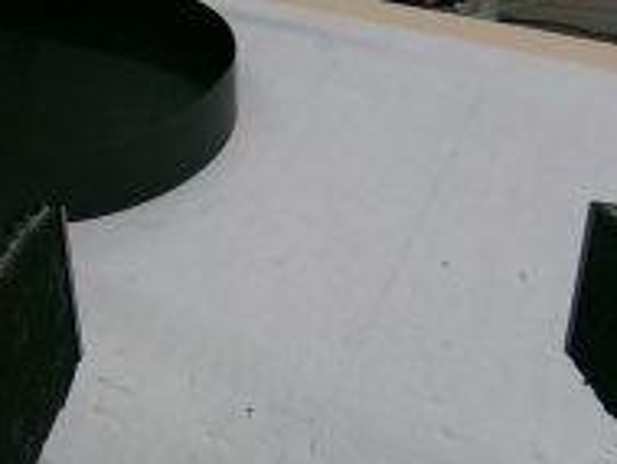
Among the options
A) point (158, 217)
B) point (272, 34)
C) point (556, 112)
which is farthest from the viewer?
point (272, 34)

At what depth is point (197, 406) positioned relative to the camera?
0.651ft

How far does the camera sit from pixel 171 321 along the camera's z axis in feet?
0.733

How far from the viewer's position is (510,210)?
0.274 m

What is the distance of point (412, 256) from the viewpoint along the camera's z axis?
0.828ft

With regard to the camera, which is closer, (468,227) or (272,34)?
(468,227)

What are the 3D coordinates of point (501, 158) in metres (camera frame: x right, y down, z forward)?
(0.079, -0.030, 0.301)

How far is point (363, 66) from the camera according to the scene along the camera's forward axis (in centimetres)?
36.0

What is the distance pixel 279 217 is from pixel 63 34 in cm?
18.6

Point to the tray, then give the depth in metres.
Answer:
(70,165), 0.245 metres

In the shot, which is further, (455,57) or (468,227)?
(455,57)

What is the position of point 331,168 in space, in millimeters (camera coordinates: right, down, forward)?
(9, -25, 292)

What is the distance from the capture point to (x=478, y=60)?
368 millimetres

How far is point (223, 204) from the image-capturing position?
27.1 centimetres

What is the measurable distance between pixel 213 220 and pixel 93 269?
0.159 feet

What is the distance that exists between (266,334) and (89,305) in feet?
0.195

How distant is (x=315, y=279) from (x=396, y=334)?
1.38 inches

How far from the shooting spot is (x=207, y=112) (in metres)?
0.277
